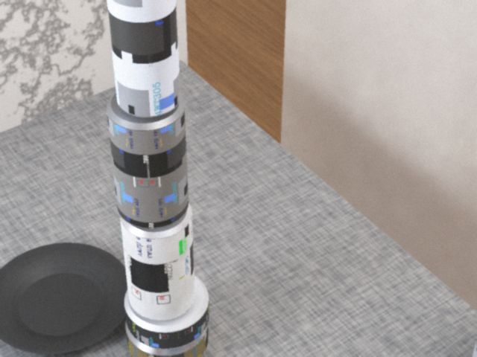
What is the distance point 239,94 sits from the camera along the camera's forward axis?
2708 millimetres

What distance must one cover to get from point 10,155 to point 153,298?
0.41 m

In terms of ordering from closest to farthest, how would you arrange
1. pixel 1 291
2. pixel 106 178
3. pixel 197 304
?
1. pixel 197 304
2. pixel 1 291
3. pixel 106 178

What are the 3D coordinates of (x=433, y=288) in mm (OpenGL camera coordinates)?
(216, -122, -1100)

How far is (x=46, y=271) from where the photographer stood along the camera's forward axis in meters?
1.11

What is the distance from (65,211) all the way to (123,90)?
16.44 inches

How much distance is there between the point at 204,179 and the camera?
48.56 inches

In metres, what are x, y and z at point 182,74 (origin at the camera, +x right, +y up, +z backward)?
(-0.079, 0.148, -1.400)

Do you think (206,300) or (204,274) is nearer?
(206,300)

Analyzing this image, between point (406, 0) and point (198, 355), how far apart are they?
55.9 cm

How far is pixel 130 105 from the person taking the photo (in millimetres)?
810

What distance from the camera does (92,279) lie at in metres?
1.10

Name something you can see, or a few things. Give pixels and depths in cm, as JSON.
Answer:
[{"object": "plate", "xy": [61, 297], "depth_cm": 108.2}]

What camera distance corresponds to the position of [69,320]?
3.474ft

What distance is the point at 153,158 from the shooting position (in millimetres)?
835

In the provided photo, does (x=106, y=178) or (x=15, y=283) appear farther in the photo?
(x=106, y=178)

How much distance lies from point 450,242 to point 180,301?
58.4cm

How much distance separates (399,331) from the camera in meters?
1.05
